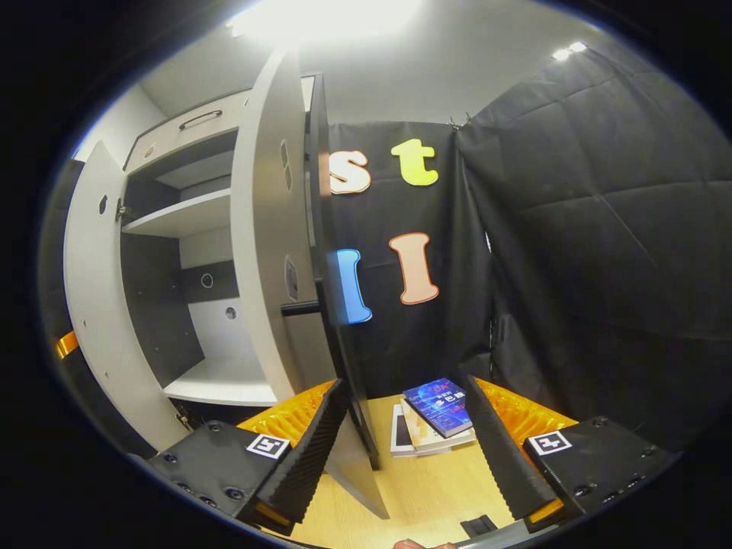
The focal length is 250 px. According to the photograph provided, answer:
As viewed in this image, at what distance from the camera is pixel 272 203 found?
0.552 feet

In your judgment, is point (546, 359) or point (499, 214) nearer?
point (546, 359)

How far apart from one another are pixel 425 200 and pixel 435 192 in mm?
75

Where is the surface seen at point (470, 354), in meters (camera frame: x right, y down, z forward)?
(0.459, 0.408, 0.966)

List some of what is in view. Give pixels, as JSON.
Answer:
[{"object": "desk", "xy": [425, 496]}]

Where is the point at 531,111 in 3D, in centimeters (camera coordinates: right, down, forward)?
(51.8, -63.8, 49.8)

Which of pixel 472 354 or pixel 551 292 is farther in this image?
pixel 472 354

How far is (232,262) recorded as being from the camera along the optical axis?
0.633 m

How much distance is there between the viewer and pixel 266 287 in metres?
0.139

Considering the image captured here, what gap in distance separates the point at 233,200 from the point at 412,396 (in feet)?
2.557

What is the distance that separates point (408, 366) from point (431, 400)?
0.345 m

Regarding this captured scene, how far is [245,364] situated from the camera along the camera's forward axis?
2.006ft

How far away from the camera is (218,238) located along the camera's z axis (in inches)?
24.46

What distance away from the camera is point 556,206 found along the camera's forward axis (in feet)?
1.735

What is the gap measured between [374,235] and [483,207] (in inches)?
19.24

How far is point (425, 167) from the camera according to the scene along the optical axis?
99.7cm

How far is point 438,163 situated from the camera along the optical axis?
3.298ft

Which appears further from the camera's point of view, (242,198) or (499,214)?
(499,214)
